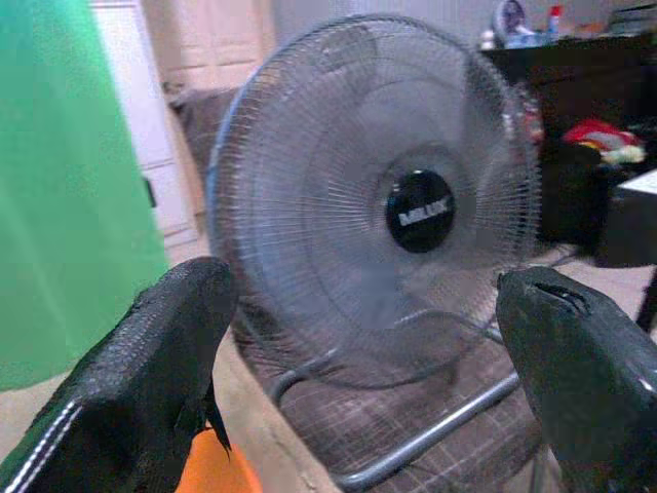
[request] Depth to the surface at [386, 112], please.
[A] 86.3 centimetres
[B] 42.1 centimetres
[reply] [B] 42.1 centimetres
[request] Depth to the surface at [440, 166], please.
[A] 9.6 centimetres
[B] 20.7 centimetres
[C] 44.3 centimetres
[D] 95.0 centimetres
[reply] [C] 44.3 centimetres
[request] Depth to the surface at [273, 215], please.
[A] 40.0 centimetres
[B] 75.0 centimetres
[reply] [A] 40.0 centimetres
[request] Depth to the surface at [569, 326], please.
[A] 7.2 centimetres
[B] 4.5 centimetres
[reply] [A] 7.2 centimetres
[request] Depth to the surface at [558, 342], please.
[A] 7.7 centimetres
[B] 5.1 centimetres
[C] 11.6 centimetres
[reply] [A] 7.7 centimetres
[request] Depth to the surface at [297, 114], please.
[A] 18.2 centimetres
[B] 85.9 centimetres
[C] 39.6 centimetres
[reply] [C] 39.6 centimetres
